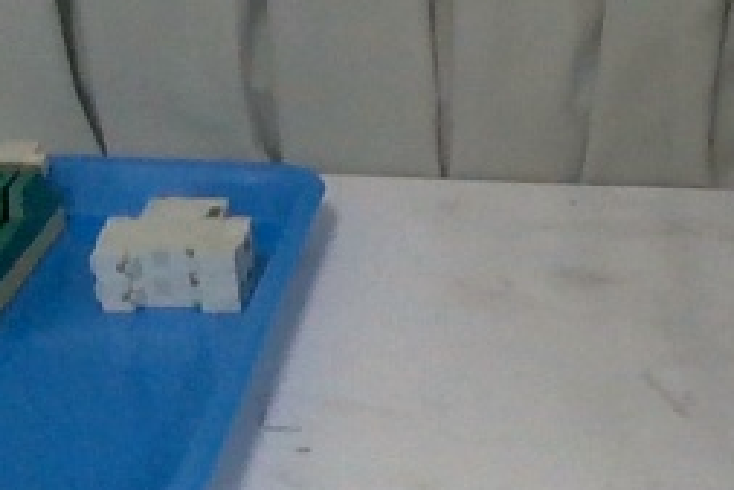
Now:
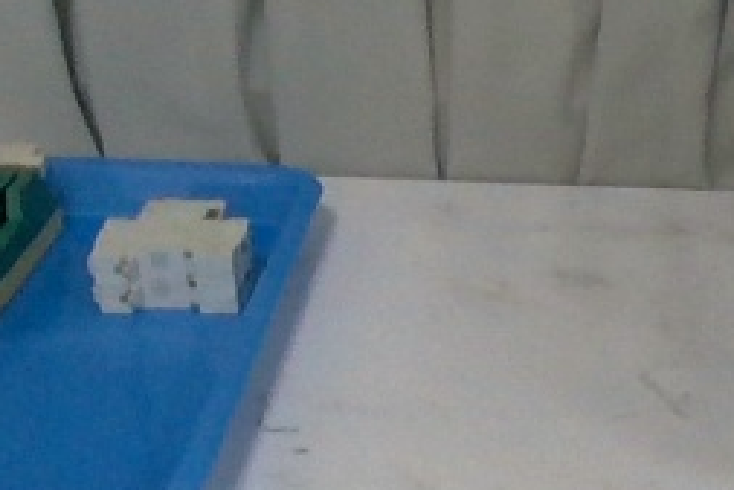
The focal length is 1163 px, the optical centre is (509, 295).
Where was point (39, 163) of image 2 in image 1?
[40, 161]
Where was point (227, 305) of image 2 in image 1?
[229, 304]
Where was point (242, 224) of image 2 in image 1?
[244, 223]
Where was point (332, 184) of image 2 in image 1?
[334, 182]
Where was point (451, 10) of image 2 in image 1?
[454, 8]
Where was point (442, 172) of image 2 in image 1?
[444, 171]
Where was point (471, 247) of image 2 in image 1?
[473, 246]
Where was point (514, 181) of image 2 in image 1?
[517, 179]
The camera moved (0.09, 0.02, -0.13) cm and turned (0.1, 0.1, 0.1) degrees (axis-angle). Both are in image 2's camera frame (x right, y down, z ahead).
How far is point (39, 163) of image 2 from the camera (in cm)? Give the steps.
Match in image 1: (40, 161)
Lens distortion: small
Without the rotation = (40, 161) rotated by (-0.1, -0.1, -0.1) degrees = (38, 164)
Disparity in x = 38 - 39 = -1 px, too small to triangulate
Estimated depth ≈ 69.0 cm
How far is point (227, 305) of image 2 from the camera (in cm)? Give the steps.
Match in image 1: (229, 304)
Lens distortion: small
Without the rotation = (229, 304) rotated by (-0.1, -0.1, -0.1) degrees = (227, 307)
Disparity in y = 307 - 305 = 2 px, too small to triangulate
Estimated depth ≈ 61.3 cm
